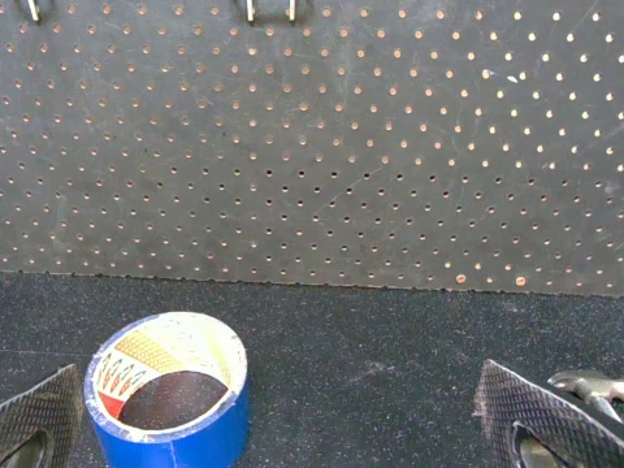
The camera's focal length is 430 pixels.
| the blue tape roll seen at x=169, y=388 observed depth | 27.6 cm |
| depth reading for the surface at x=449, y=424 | 26.7 cm |
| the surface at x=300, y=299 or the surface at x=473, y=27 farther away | the surface at x=300, y=299 |
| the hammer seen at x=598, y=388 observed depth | 28.2 cm |
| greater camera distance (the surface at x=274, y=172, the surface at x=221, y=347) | the surface at x=274, y=172 |
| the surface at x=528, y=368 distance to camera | 31.1 cm |
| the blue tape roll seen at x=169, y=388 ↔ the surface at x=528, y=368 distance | 25.0 cm |
